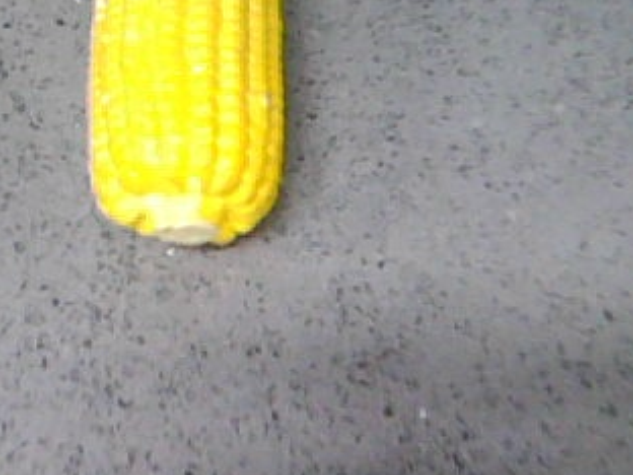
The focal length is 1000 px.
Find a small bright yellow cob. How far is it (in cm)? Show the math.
Position in the image: (187, 49)
Opposite edges: (92, 56), (280, 56)
Span in the image = 280 - 92 = 188 px
Real span ≈ 4.9 cm
Distance from the camera = focal length · real span / span in the image = 1000 · 4.9 / 188 = 26.1 cm
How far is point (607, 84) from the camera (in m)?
0.30
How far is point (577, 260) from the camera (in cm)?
28.2
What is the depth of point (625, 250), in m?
0.28
